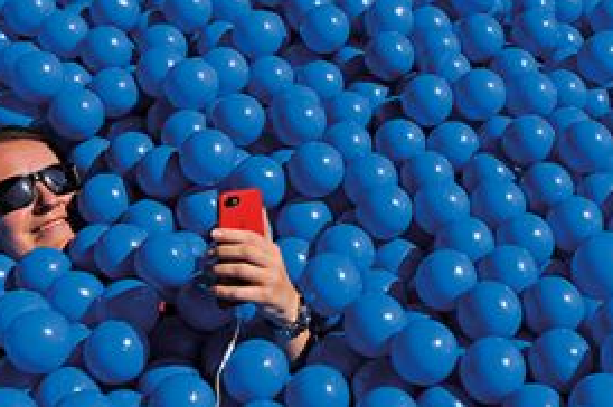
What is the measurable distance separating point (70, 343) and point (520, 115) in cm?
93

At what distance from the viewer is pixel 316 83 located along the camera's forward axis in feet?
6.88

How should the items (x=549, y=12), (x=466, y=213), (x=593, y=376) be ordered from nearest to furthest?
(x=593, y=376), (x=466, y=213), (x=549, y=12)

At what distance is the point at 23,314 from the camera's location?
1.70 m

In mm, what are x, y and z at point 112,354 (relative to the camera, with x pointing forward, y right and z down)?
(1665, -288, 226)

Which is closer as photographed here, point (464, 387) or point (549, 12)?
point (464, 387)

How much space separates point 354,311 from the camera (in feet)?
5.52

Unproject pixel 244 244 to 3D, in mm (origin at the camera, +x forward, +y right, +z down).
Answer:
(1551, -86, 58)

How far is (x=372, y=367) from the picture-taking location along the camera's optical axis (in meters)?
1.68

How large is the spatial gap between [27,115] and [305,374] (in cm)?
81

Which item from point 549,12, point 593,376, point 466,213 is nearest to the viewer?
point 593,376

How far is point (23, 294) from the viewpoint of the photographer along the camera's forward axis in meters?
1.76

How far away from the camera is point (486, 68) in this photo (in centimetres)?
217

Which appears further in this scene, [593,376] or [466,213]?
[466,213]

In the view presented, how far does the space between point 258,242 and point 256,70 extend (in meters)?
0.62

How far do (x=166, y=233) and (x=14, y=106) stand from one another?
1.57ft

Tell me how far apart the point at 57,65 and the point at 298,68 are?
467 mm

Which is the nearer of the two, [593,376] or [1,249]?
[593,376]

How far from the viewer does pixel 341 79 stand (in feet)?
6.95

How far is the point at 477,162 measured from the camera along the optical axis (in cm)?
195

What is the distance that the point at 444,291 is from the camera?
5.60ft

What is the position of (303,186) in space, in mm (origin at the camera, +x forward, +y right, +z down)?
(1914, -5, -30)

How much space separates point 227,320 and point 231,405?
15cm
